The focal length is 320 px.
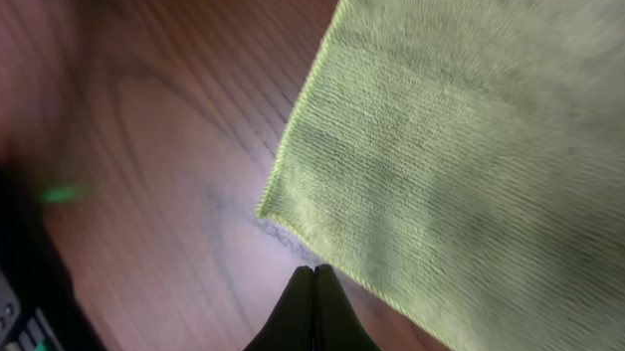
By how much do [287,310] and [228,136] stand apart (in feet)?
0.407

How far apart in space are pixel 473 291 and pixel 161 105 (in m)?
0.188

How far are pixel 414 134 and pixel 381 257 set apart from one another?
56 millimetres

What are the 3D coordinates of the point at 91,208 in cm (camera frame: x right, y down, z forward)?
(-15.7, 2.3, 22.7)

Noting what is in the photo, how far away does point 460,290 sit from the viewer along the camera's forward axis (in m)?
0.135

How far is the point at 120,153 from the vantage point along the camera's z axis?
208 millimetres

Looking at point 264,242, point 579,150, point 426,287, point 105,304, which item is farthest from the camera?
point 105,304

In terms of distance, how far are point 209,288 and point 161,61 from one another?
0.447 ft

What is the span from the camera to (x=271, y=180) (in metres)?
0.164

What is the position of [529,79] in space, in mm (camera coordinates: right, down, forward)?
(79, -35, 117)

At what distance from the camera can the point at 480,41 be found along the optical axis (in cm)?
12.2

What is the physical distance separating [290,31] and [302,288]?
12.2 centimetres

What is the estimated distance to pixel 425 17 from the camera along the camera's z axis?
0.421 feet

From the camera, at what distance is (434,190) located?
0.441 feet

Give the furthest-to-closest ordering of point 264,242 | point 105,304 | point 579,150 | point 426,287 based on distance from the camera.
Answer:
1. point 105,304
2. point 264,242
3. point 426,287
4. point 579,150

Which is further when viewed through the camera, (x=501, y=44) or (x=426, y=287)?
(x=426, y=287)

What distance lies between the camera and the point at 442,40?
0.127 m

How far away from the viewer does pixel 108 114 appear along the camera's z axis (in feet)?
0.683

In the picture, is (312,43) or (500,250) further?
(312,43)

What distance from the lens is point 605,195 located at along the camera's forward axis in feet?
0.368

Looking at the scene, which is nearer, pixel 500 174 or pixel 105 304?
pixel 500 174

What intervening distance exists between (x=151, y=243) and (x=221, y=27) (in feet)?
0.455

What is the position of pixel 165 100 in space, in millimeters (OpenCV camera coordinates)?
(-86, -44, 187)
